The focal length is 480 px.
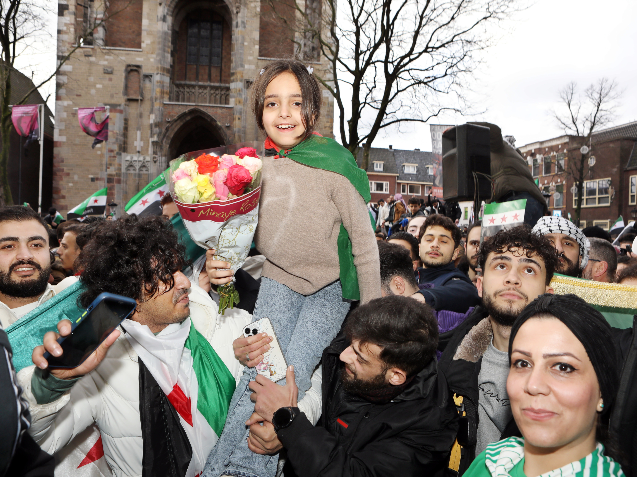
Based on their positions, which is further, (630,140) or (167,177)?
(630,140)

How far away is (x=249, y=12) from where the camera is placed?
23464 millimetres

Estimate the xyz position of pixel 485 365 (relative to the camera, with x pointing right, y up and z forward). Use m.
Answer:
(1.01, -0.77, 2.87)

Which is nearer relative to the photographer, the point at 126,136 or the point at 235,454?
the point at 235,454

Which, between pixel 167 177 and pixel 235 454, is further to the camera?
pixel 167 177

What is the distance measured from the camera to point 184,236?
368 cm

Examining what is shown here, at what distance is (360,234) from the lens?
2.74 meters

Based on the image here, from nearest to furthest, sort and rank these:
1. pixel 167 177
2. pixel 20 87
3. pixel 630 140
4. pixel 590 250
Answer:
pixel 167 177, pixel 590 250, pixel 20 87, pixel 630 140

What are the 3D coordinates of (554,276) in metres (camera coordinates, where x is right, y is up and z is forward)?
(1.53, -0.25, 3.06)

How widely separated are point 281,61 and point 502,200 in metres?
4.24

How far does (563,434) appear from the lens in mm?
1692

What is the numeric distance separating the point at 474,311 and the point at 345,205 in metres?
1.19

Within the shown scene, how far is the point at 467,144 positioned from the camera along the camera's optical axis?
6.59m

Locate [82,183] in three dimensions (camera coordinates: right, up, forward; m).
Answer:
(-11.64, 2.69, 23.56)

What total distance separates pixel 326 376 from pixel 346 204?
3.34 feet

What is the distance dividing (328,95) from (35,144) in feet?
63.3

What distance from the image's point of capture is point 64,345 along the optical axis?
149 cm

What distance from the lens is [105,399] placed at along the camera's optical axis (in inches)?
97.3

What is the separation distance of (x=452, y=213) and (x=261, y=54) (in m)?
18.1

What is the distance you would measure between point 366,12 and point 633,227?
395 inches

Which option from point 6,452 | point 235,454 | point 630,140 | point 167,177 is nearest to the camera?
point 6,452

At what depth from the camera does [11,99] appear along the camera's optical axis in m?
29.1

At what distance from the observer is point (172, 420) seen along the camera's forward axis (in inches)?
98.4
